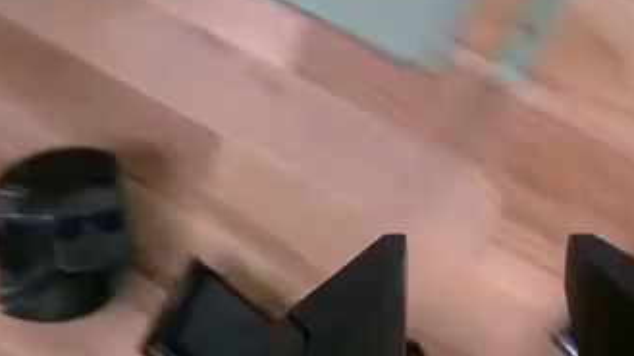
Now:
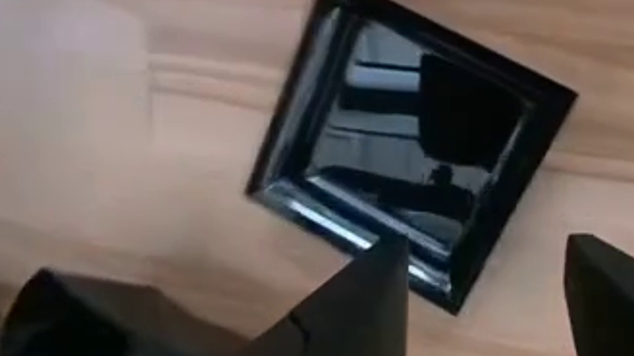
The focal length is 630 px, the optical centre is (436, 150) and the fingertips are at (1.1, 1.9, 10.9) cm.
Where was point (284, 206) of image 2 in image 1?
[558, 343]
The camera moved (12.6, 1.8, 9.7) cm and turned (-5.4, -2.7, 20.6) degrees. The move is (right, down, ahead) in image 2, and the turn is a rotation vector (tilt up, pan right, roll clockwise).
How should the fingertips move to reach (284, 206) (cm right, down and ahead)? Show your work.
In image 1: (558, 343)
Lens distortion: small
With the camera's turn undone = (558, 343) rotated by (5.4, 2.7, -20.6) degrees = (635, 223)
Disparity in x = 635 − 284 = 351 px
Pixels from centre = 635 − 436 = 199 px
Depth = (focal length × move right − pixels from centre × move ahead) ÷ disparity = (630 × 12.6 − 199 × 9.7) ÷ 351 = (7938 − 1930.3) ÷ 351 = 6007.7 ÷ 351 = 17.1 cm
Right of the camera = (x − centre x) × depth ÷ focal length = (284 − 436) × 17.1 ÷ 630 = -4.1 cm
Down from the camera = (y − centre y) × depth ÷ focal length = (206 − 150) × 17.1 ÷ 630 = 1.5 cm
From the fingertips = (right, down, depth) − fingertips = (-4.1, 1.5, 17.1) − (1.1, 1.9, 10.9) = (-5.2, -0.4, 6.2) cm
Between the fingers? no
